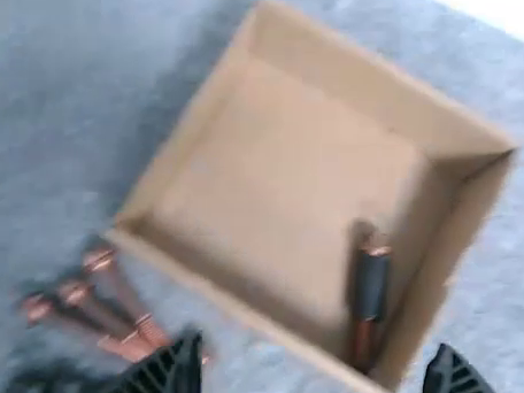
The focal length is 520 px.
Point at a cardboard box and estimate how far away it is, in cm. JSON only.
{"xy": [307, 138], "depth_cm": 30.7}
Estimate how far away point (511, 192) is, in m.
0.31
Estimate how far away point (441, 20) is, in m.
0.33
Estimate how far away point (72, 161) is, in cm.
29.6
